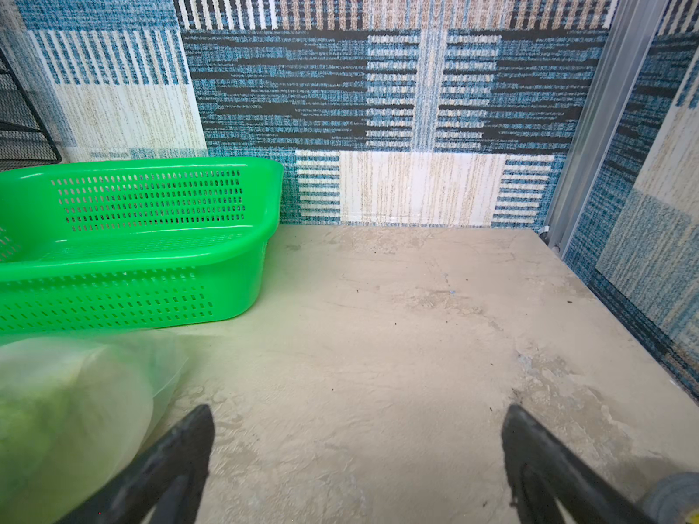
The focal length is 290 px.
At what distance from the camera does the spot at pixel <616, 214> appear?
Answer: 354 millimeters
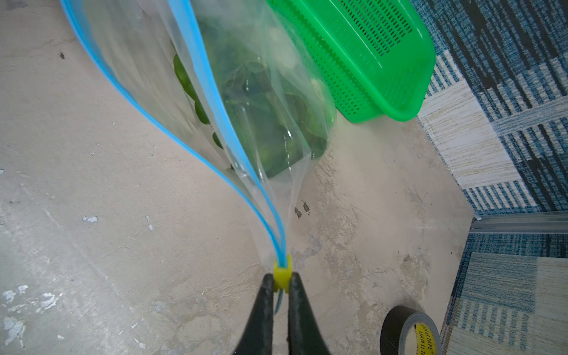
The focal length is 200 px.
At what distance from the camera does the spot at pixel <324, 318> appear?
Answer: 286 millimeters
